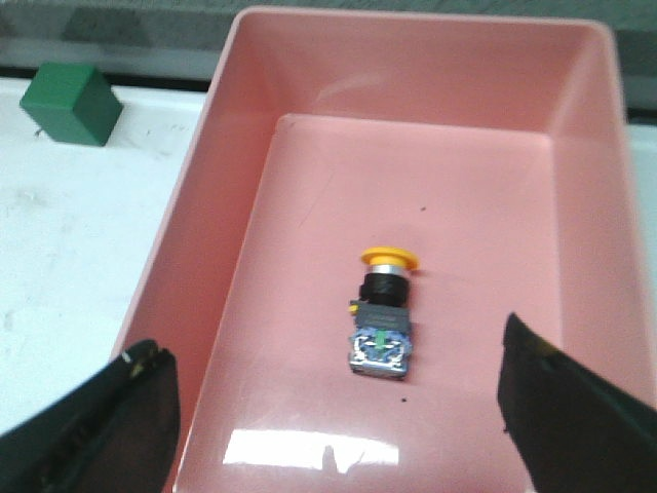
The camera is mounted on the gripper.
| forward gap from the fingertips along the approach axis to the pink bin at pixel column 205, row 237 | 191 millimeters. |
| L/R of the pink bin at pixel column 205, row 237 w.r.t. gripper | Left. |
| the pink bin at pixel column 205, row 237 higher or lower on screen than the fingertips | Higher. |
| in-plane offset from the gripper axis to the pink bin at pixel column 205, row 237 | Left: 77 millimeters; down: 39 millimeters. |
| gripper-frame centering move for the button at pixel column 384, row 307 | Right: 31 millimeters; down: 77 millimeters. |
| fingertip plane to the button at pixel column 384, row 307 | 172 millimeters. |
